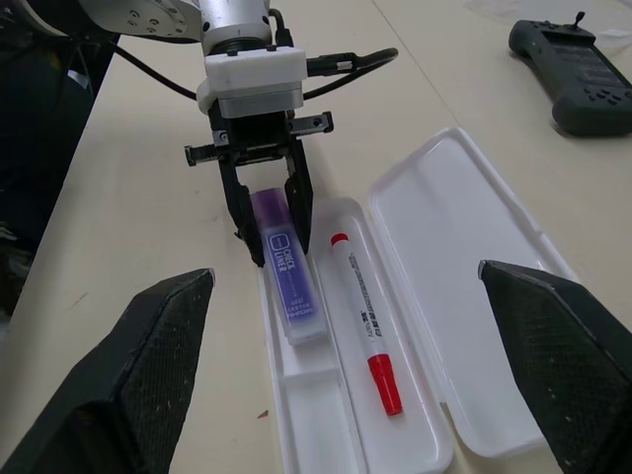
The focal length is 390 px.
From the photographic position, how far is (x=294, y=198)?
0.847ft

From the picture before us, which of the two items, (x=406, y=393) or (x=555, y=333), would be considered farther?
(x=406, y=393)

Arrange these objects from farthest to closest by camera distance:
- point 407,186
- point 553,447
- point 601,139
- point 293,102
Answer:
point 601,139
point 407,186
point 293,102
point 553,447

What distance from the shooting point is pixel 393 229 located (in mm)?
289

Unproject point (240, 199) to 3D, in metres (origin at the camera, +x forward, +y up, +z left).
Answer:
(0.253, 0.024, 0.045)

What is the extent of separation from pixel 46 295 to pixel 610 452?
0.32m

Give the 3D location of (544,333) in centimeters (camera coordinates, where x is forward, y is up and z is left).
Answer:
(7.5, -1.9, -4.5)

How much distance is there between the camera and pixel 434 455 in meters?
0.21

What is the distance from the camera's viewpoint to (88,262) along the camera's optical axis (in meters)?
0.29

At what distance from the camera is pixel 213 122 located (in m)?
0.24

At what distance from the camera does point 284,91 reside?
207 mm

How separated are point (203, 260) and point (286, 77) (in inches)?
6.02

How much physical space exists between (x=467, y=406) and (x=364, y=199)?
17.9cm

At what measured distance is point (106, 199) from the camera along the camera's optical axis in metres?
0.34

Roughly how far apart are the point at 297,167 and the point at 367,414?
156mm

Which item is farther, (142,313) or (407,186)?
(407,186)

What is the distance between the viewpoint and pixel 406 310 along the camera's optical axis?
0.845ft

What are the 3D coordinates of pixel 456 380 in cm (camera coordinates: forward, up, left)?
(22.1, -8.1, -8.3)

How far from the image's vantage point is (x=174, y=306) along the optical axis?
0.08 metres

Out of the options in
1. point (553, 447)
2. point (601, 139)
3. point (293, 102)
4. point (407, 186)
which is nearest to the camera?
point (553, 447)

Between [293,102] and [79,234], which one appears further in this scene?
[79,234]

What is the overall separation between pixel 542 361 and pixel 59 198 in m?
0.38

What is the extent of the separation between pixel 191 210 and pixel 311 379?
6.84 inches
